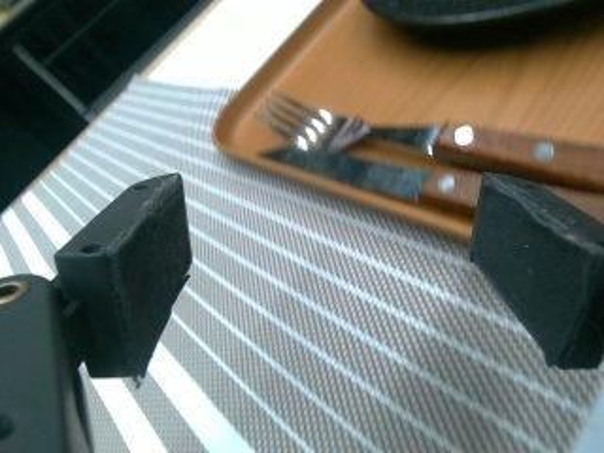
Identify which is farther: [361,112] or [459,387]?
[361,112]

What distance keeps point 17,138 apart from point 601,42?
1.727 meters

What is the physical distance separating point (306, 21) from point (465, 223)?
7.95 inches

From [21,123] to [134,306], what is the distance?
5.575 ft

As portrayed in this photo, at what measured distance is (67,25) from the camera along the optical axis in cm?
149.0

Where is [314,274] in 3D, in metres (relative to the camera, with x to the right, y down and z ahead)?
(0.005, 0.019, 0.164)

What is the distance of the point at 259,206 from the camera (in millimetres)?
206

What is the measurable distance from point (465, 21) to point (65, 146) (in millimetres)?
1678

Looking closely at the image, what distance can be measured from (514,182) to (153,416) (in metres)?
0.152

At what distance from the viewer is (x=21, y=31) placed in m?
0.973

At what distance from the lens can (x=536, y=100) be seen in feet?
0.506

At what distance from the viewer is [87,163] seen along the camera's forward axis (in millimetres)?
356

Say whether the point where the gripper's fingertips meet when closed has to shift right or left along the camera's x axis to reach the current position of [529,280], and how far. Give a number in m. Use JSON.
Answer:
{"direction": "right", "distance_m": 0.042}

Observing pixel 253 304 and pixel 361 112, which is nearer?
pixel 253 304

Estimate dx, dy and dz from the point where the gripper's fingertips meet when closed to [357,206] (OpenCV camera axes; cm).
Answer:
(1.7, -0.4, 6.6)

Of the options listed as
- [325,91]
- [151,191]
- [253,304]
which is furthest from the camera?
[325,91]

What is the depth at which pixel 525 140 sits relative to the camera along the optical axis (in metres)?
0.132

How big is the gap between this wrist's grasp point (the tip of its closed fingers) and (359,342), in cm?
5.4

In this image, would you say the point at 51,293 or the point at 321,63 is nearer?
the point at 51,293

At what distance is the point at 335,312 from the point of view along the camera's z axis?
149mm

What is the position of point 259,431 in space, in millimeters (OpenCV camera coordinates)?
(-14, 68, 136)

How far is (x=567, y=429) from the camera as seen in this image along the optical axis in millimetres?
98

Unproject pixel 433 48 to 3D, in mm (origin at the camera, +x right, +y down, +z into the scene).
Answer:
(66, -90, 205)

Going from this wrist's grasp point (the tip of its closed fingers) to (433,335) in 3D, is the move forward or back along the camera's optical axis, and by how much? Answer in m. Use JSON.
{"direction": "forward", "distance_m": 0.019}

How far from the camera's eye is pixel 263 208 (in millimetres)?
203

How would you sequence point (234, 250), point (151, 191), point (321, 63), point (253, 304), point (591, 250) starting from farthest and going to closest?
point (321, 63) > point (234, 250) > point (253, 304) > point (151, 191) > point (591, 250)

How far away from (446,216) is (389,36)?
137 mm
